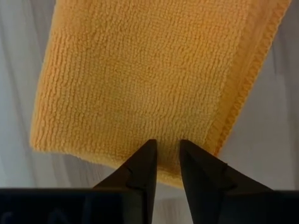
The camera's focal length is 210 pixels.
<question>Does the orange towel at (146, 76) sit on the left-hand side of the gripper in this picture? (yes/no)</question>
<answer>Yes</answer>
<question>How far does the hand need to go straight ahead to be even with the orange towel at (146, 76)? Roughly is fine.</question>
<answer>About 1 cm</answer>
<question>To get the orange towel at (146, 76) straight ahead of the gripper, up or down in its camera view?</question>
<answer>Up</answer>
